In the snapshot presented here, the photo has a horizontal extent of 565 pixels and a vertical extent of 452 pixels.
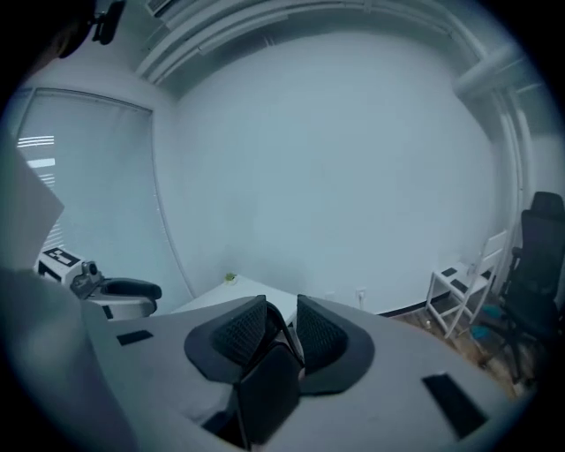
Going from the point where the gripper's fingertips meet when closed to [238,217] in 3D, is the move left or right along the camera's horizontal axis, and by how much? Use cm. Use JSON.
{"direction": "left", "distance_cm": 34.6}

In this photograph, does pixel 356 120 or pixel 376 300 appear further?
pixel 376 300

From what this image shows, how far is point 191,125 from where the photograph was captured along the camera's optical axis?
3.122 ft

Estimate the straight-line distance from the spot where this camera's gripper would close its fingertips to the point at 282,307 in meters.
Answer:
0.540

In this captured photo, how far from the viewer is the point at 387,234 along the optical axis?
81.9 cm

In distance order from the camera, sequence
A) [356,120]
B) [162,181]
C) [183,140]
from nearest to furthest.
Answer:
[356,120] → [162,181] → [183,140]

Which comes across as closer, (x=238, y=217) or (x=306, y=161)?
(x=306, y=161)

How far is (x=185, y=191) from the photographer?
1122mm

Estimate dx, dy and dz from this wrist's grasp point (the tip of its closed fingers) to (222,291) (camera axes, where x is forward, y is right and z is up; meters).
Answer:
(0.683, -0.390, -0.356)

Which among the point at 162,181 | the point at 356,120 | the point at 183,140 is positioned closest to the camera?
the point at 356,120

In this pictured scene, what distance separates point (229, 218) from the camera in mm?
1075

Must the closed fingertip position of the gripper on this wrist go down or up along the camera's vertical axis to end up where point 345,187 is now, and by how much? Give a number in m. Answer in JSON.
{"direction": "up", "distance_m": 0.336}

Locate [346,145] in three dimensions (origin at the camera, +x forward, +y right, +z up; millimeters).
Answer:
(747, 429, 564)

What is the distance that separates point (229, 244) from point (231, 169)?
0.637 m

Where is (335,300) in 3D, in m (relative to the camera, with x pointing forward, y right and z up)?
(1.036, 0.470, -0.619)

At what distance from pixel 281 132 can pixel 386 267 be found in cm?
128.6

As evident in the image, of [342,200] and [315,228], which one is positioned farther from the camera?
[315,228]

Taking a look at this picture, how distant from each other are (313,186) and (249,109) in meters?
0.809

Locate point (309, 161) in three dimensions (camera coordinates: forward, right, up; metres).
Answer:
(0.831, 0.185, 0.465)

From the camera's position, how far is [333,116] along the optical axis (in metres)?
0.711

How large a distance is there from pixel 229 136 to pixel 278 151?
1.466ft

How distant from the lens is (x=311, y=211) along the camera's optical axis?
2.990 ft

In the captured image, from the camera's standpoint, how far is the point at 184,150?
102.9 centimetres

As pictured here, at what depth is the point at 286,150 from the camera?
0.846 metres

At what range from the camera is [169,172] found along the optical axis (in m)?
0.986

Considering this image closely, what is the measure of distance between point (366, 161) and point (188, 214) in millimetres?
1576

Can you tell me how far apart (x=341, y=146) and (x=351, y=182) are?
0.249 meters
